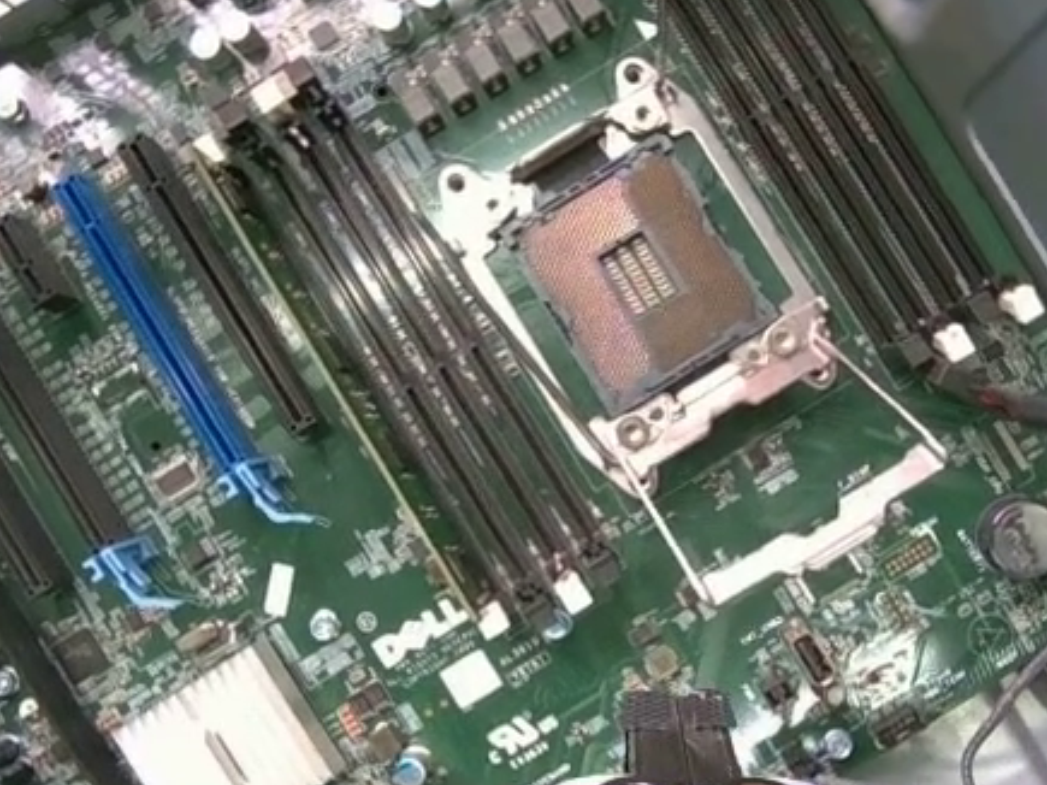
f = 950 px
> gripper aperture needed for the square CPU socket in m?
0.047 meters.
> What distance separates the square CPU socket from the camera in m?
0.254 meters.
